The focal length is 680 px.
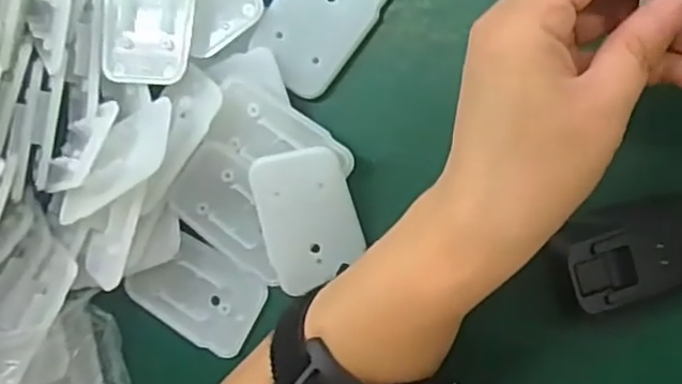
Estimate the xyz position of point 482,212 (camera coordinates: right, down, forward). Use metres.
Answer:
(0.046, 0.007, 0.215)

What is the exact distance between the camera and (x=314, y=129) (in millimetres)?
315

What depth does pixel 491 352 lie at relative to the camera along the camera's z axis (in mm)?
297

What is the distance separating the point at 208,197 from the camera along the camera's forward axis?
0.340 metres

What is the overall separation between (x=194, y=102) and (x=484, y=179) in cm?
16.6

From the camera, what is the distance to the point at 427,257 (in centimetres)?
23.4

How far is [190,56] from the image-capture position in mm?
326

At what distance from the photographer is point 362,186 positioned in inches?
12.66

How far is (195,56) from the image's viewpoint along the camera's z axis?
0.327 metres

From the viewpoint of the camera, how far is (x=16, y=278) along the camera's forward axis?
0.361m

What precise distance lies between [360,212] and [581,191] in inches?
4.95

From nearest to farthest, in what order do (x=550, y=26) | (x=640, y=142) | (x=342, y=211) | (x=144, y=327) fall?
(x=550, y=26)
(x=640, y=142)
(x=342, y=211)
(x=144, y=327)

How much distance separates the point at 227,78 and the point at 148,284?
0.372 ft

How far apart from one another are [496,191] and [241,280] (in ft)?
0.562

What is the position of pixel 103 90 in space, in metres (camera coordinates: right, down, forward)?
(-0.108, -0.048, 0.344)

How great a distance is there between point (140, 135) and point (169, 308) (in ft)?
0.296

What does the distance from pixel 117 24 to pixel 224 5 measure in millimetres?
49

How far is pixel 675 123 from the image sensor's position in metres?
0.281

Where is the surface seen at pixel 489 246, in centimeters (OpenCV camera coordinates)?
(4.9, 1.8, 21.9)

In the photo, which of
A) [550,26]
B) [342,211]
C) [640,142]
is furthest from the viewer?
[342,211]

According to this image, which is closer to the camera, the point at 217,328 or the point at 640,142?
the point at 640,142

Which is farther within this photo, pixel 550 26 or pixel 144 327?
pixel 144 327
